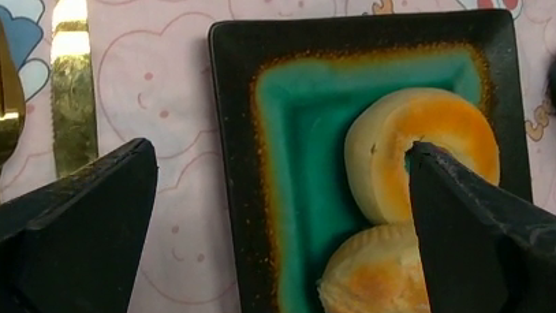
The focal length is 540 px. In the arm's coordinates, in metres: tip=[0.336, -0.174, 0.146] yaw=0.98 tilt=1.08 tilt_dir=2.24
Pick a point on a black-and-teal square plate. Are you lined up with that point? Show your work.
Black-and-teal square plate: pixel (293, 81)
Going straight down, the gripper lands at: (157, 152)
Offset right in the picture ≈ 0.067 m
Offset up in the picture ≈ 0.038 m
Picture right, in the arm's axes = (cos(yaw), sin(yaw)) = (cos(0.98), sin(0.98)) = (0.557, 0.830)
Picture up, in the arm's axes = (-sin(yaw), cos(yaw)) = (-0.830, 0.557)
Move = offset right · picture right + offset up · picture up = 0.067 · (0.557, 0.830) + 0.038 · (-0.830, 0.557) = (0.006, 0.077) m
Target = tip + move = (0.336, -0.174) + (0.006, 0.077) = (0.342, -0.097) m
Length of the move = √(0.006² + 0.077²) = 0.077 m
Lined up (within 0.02 m)? 0.077 ≥ 0.02, so no
